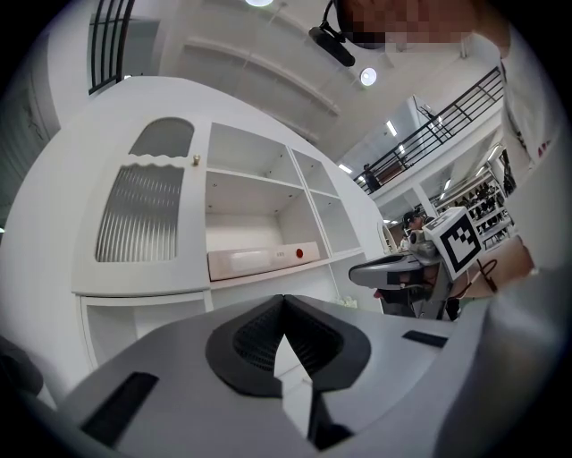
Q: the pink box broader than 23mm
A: yes
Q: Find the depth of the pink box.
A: 295mm
